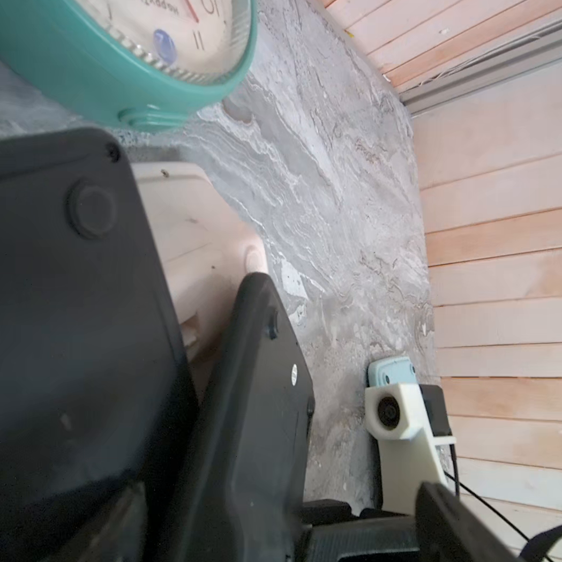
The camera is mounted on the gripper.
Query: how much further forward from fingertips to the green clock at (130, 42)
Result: 6.8 centimetres
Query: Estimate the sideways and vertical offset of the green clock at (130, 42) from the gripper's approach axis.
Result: left by 4.5 centimetres and up by 10.3 centimetres
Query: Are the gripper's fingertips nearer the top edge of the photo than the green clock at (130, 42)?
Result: no
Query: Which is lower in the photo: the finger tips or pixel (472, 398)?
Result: the finger tips
